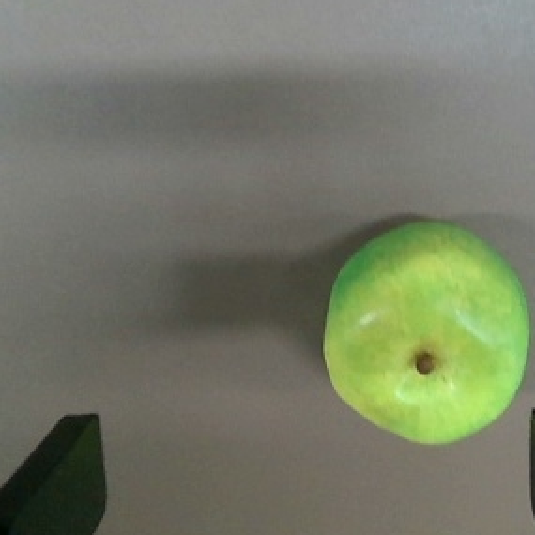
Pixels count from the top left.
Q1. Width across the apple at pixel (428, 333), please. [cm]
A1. 7.4

